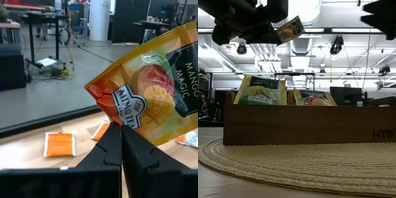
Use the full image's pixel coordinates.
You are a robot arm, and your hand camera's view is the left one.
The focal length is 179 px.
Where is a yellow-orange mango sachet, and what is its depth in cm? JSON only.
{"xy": [159, 88], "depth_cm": 11.9}
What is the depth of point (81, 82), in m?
3.200
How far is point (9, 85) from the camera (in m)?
2.621
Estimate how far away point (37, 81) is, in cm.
300.6
